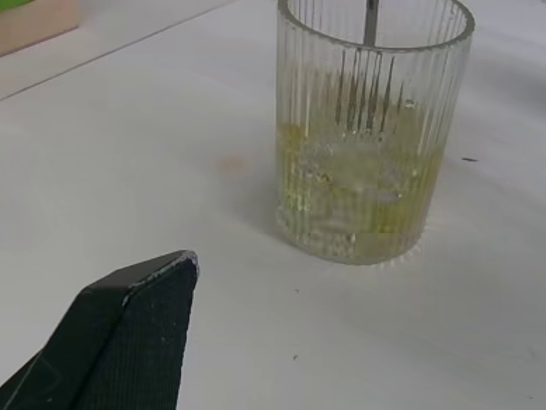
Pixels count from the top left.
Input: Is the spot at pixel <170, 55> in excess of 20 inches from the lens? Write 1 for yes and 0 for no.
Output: 0
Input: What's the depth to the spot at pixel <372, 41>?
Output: ~8.8 inches
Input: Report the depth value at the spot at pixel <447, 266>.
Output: ~8.9 inches
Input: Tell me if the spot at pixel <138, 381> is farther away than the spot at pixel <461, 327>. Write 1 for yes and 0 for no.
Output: 0
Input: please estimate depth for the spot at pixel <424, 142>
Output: ~8.2 inches
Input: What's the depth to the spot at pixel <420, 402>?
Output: ~7.0 inches
